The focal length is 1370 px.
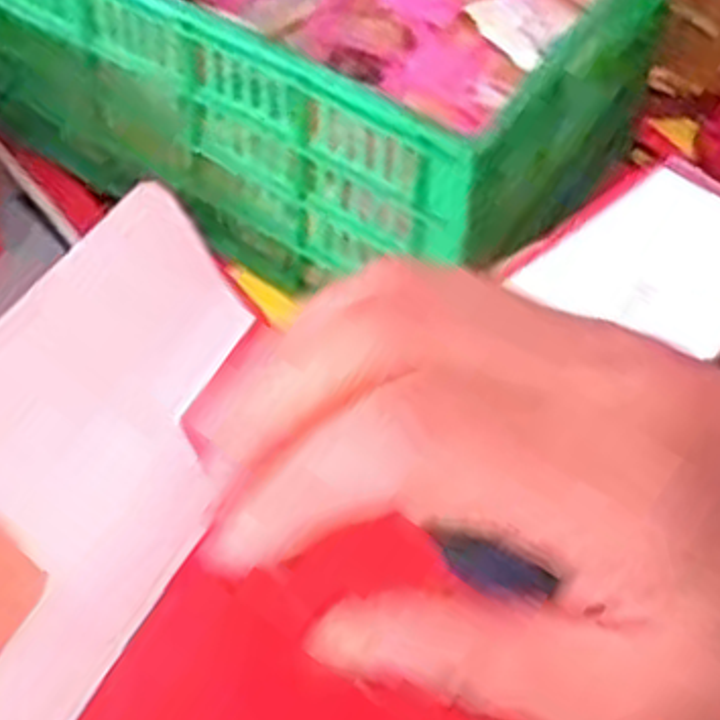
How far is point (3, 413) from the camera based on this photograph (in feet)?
0.91

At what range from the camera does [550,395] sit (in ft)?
0.76

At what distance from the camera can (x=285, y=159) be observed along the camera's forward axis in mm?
983

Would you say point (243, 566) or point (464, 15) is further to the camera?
point (464, 15)

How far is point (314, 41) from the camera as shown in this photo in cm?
120.9

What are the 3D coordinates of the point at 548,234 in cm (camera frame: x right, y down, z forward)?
(12.3, -8.2, 90.1)

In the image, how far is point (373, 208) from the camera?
3.209ft

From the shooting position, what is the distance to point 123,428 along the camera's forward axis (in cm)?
29.3

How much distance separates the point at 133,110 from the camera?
3.454 feet

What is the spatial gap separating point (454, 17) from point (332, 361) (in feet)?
3.06

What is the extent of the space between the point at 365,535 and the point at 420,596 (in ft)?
0.06

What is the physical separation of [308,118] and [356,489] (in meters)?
0.75

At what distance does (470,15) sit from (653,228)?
0.31 m

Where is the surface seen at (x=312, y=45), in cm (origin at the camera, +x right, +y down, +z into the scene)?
(-4.2, -28.0, 120.8)

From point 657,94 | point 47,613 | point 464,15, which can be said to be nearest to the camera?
point 47,613

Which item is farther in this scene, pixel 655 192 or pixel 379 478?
pixel 655 192

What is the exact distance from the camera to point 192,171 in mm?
1068

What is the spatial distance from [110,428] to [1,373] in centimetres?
2.7

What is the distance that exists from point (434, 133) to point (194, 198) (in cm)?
29.2

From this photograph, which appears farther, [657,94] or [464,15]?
[657,94]

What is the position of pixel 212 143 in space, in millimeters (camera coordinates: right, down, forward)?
(-111, -163, 1025)

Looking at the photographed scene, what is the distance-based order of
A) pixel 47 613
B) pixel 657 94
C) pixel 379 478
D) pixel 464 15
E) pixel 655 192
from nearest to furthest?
pixel 379 478
pixel 47 613
pixel 655 192
pixel 464 15
pixel 657 94

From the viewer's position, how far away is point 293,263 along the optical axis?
1089 millimetres
